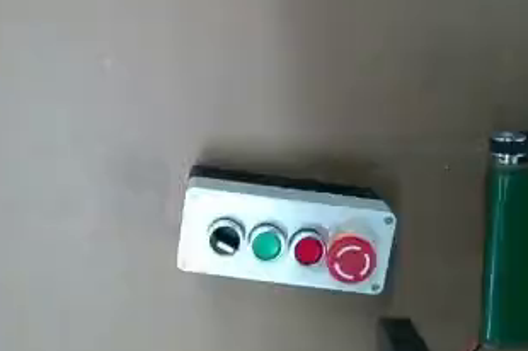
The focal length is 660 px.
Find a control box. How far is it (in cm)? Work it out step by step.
Pixel: (288, 237)
Opposite edges: (180, 215), (393, 246)
Apparent size = √((393 − 180)² + (246 − 215)²) = 215 px
Actual size ≈ 17.2 cm
Depth = focal length × actual size ÷ apparent size = 660 × 17.2 ÷ 215 = 52.8 cm
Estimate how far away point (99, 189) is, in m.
0.592
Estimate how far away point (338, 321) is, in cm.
61.6
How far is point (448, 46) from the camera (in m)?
0.570
